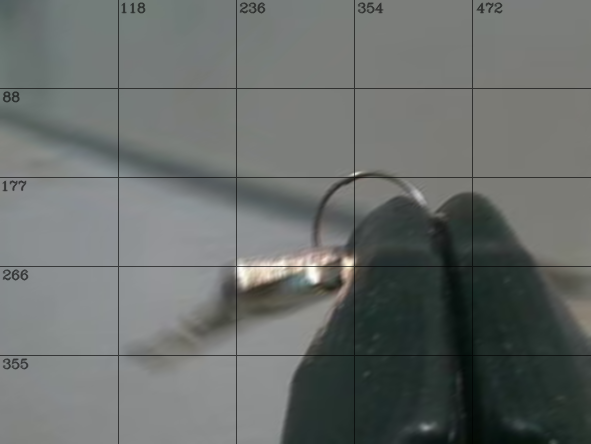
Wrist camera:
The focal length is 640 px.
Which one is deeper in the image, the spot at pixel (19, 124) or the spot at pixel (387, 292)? Measured from the camera, the farther of the spot at pixel (387, 292) and the spot at pixel (19, 124) is the spot at pixel (19, 124).
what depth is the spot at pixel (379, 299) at From where the picture was taken, the spot at pixel (379, 299) is about 0.067 m away.
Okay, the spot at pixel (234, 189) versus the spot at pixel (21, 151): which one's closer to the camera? Between the spot at pixel (234, 189) and the spot at pixel (21, 151), the one more in the foreground is the spot at pixel (234, 189).
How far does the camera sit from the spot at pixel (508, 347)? The spot at pixel (508, 347) sits 0.061 m from the camera.
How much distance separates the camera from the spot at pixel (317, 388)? The spot at pixel (317, 388) has a depth from the camera of 0.062 m.
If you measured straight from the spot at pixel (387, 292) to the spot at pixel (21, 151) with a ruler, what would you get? In the real scene, the spot at pixel (387, 292) and the spot at pixel (21, 151) are separated by 0.282 m, point to point.
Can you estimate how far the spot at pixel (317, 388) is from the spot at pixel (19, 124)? Between the spot at pixel (19, 124) and the spot at pixel (317, 388), the distance is 0.280 m.
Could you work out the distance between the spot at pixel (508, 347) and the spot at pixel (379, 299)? As the crow flies, the spot at pixel (508, 347) to the spot at pixel (379, 299) is 0.014 m.
